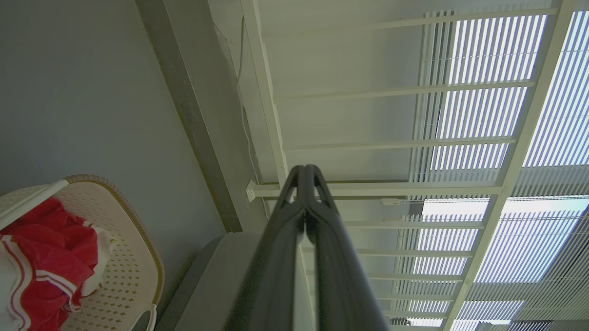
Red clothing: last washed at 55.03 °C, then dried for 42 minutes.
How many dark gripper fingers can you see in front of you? Two
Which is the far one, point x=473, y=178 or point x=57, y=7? point x=473, y=178
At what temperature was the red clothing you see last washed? 55.03 °C
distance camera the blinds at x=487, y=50 667 mm
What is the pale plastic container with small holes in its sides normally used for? It is normally used for holding and carrying laundry.
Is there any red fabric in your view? Yes, there is red fabric at the lower left.
